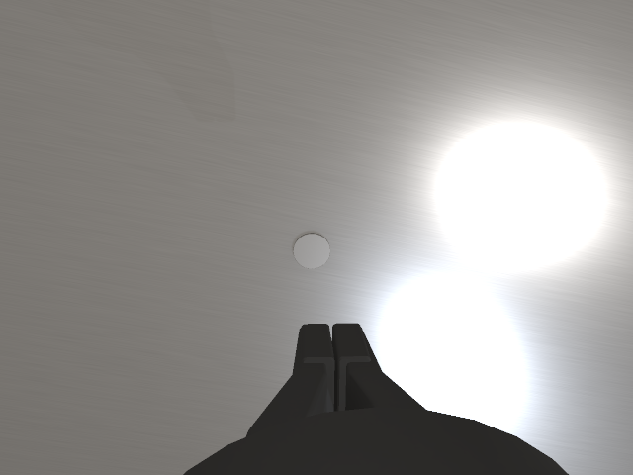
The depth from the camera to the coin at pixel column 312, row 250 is 25.4 cm.
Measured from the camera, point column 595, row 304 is 27.3 cm away.
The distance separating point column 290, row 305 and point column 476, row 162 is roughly 13.9 cm.
